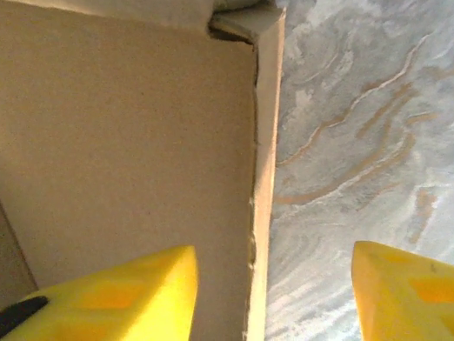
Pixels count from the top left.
(1) Seen from my wrist camera, is the box at (136, 95) above or below my line, and how far, in cm?
Solution: 3.3 up
(2) Where's the box at (136, 95) relative to the claw, left or right?
Solution: left
(3) What is the remaining forward travel for the fingers to reach the box at (136, 95), in cm?
Solution: 4.4
